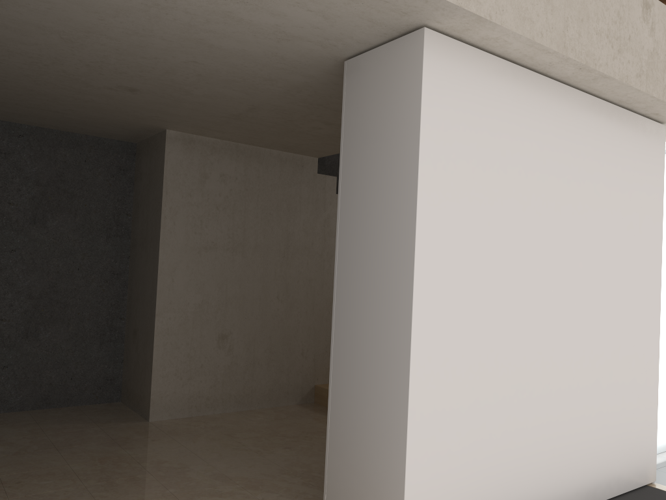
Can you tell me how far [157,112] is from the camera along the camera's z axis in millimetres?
4422

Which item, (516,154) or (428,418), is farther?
(516,154)

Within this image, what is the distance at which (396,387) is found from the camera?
264 cm

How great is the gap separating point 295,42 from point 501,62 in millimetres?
1058

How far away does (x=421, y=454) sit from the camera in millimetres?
2623

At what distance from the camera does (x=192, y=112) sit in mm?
4393

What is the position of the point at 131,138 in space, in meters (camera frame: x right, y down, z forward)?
(-1.90, -1.04, 5.43)

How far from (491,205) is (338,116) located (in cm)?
176

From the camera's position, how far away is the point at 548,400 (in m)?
3.21

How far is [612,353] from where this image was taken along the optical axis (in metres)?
3.63

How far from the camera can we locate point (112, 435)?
14.6 ft

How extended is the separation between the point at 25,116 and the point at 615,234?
4570mm

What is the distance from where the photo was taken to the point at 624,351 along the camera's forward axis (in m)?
3.71

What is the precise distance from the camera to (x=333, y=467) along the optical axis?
2.98 meters

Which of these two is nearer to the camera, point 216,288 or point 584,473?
point 584,473

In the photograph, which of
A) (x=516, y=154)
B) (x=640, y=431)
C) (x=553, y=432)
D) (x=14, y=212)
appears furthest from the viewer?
(x=14, y=212)

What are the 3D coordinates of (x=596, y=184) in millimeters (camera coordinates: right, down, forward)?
(1601, -398, 3511)

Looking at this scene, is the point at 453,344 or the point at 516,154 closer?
the point at 453,344

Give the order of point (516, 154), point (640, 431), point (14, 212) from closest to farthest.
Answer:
point (516, 154)
point (640, 431)
point (14, 212)

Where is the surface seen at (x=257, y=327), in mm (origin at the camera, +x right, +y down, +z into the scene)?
(-717, 735, 5503)

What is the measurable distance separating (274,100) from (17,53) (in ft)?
5.11

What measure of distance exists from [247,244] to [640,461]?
3581 millimetres

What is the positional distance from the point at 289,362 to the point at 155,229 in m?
1.84
